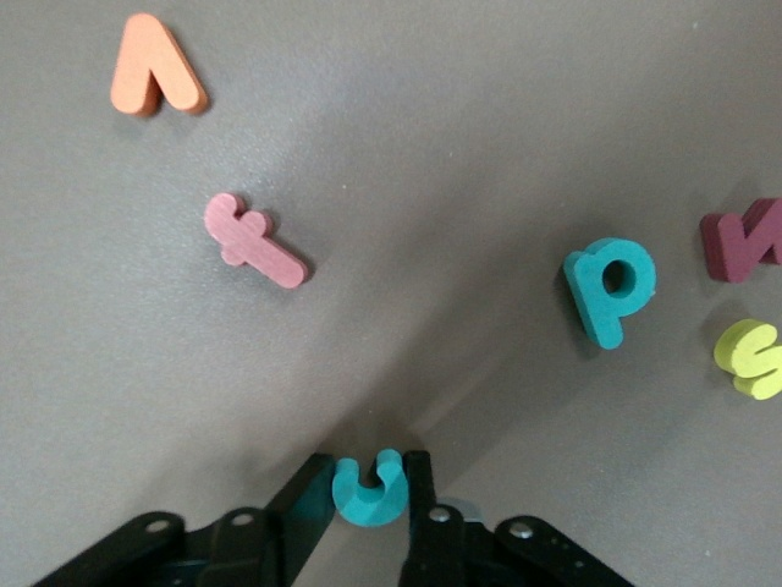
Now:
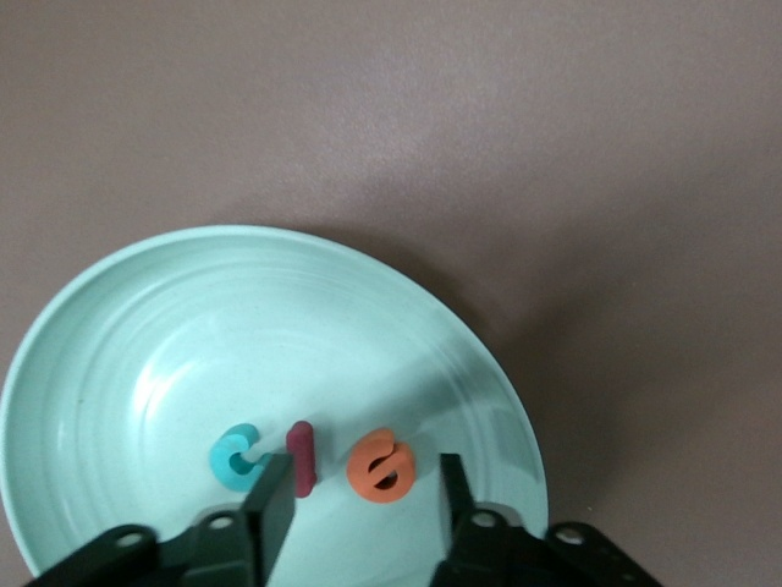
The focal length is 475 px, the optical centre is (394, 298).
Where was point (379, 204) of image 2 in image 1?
out of view
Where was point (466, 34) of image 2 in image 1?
out of view
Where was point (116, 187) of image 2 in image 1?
out of view
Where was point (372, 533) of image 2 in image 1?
out of view
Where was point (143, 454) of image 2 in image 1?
out of view
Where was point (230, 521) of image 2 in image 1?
on the gripper
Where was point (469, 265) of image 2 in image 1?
out of view
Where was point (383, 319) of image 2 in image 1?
out of view
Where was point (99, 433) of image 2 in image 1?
out of view
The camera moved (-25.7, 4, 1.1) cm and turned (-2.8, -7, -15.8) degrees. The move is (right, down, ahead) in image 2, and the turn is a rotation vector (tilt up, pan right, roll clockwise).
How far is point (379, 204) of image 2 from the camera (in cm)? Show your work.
Same point in image 1: out of view, so can't triangulate
Depth by eye ≈ 16.2 cm
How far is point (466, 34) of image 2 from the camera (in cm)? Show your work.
Same point in image 1: out of view, so can't triangulate
Depth by eye ≈ 14.9 cm
